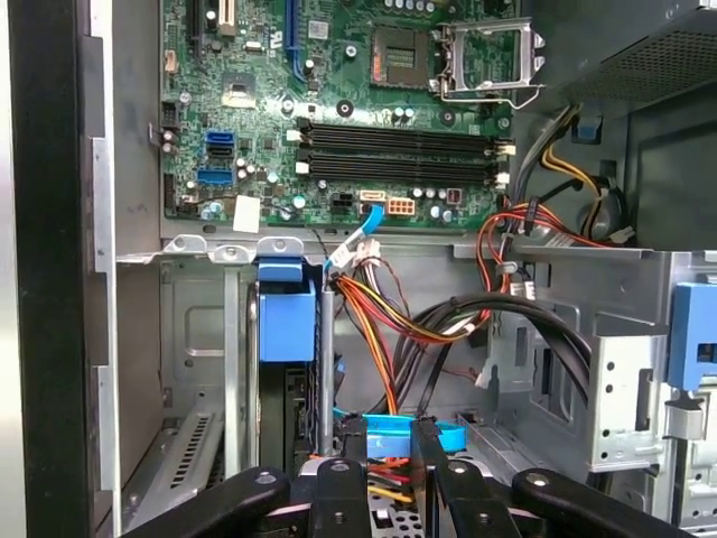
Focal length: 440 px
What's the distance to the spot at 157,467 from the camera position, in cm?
24.3 cm from the camera.

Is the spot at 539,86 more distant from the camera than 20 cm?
Yes.

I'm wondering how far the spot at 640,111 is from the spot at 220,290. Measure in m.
Close to 0.359 m.

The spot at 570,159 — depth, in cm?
It's roughly 36.3 cm from the lens.

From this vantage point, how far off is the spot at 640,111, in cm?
Roughly 35.2 cm.

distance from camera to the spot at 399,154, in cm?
It's 32.3 cm away.

